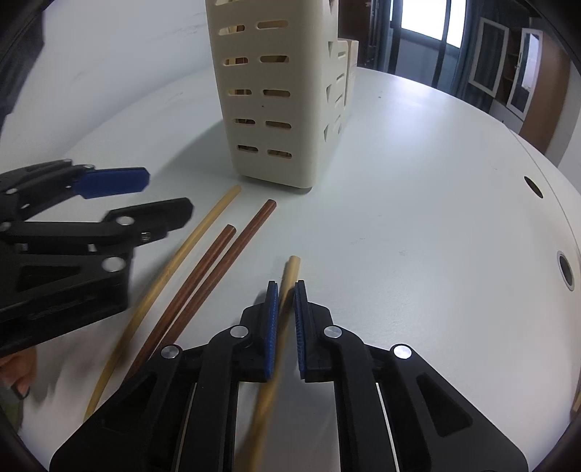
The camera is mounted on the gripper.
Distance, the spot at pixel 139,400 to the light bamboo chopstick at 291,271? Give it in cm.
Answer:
about 10.8 cm
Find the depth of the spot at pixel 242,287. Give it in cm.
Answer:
about 13.2 cm
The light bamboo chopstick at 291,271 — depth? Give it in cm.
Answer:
about 13.6 cm
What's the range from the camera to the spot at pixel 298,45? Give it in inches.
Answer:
about 3.5 in
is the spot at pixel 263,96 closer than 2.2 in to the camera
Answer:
no
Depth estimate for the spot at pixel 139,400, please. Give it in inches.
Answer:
about 1.8 in
